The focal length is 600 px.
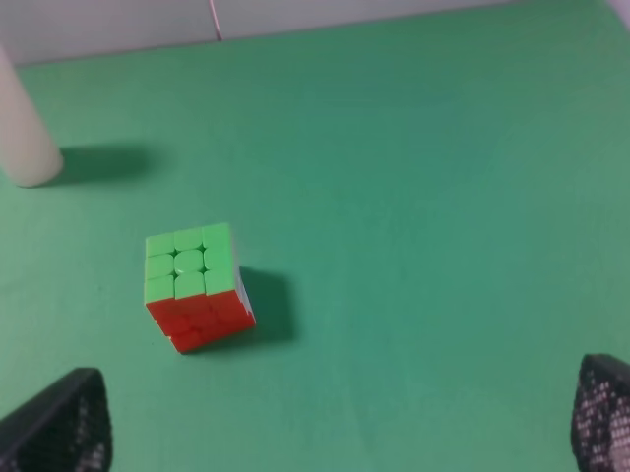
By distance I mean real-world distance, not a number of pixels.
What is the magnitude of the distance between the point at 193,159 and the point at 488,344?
0.299m

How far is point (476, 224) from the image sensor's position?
18.38 inches

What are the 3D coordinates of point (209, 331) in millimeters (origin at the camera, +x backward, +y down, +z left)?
(-406, 64, 73)

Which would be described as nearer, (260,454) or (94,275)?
(260,454)

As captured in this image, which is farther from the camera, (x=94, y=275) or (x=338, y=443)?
(x=94, y=275)

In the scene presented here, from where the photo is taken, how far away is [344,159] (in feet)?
1.727

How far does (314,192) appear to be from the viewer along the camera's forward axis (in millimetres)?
503

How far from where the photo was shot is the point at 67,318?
43.8 cm

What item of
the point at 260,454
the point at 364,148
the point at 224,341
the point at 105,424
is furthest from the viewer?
the point at 364,148

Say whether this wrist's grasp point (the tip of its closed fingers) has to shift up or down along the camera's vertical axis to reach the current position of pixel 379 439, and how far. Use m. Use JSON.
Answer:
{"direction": "down", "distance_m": 0.093}

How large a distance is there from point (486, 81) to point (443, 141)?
0.097m

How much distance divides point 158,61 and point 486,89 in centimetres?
34.0

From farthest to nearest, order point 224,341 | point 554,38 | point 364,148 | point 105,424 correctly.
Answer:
point 554,38 > point 364,148 > point 224,341 > point 105,424

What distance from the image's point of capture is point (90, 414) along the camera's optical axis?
11.6 cm

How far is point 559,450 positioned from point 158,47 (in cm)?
54.9

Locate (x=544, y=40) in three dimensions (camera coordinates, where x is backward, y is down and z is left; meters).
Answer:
(-0.617, -0.200, -0.232)

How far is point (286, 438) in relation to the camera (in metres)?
0.369

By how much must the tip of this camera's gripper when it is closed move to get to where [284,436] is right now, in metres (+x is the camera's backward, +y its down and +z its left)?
(-0.249, 0.092, 0.022)

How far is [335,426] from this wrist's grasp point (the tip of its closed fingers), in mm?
266

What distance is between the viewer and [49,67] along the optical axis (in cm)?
65.0

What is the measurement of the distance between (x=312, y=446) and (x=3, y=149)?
13.47 inches

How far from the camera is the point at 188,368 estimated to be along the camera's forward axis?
0.405 m

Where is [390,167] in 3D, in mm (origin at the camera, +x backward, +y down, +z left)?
(-516, -60, -63)

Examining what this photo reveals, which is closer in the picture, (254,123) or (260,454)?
(260,454)

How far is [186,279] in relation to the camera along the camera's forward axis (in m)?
0.380

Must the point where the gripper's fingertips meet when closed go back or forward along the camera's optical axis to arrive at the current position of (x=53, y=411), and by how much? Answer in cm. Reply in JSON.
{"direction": "back", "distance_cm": 2.0}

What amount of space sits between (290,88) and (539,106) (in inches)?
9.28
